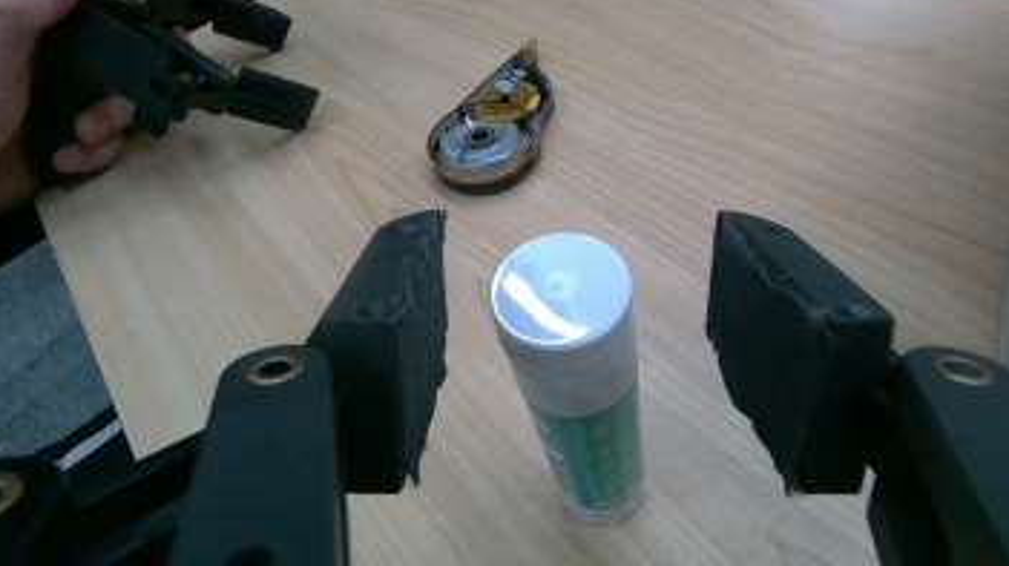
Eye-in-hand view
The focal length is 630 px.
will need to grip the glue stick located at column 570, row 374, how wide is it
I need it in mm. Around 24 millimetres.
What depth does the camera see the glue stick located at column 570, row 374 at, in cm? Around 11.7 centimetres.
